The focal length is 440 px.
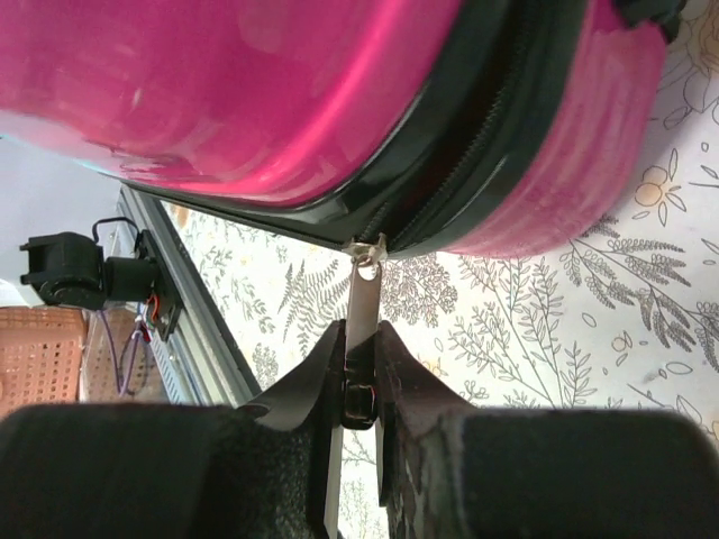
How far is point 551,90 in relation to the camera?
0.357 feet

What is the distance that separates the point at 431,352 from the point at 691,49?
19.4cm

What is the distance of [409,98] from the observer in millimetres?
107

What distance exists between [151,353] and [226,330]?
0.804ft

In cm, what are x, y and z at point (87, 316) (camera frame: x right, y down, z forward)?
(-62.3, 9.4, 98.1)

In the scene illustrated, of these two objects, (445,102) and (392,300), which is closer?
(445,102)

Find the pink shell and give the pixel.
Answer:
(226, 101)

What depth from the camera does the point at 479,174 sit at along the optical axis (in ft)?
0.385

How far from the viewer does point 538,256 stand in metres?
0.227

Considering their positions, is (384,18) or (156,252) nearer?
(384,18)

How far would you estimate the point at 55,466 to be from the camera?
3.1 centimetres

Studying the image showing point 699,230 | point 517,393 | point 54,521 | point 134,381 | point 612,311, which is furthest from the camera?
point 134,381

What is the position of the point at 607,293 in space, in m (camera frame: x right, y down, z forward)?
(0.112, 0.009, 0.201)

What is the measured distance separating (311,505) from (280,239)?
358 mm

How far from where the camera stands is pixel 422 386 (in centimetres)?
8.8

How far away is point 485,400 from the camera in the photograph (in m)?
0.243

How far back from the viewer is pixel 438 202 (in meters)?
0.125

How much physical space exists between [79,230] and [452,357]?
33.42 inches
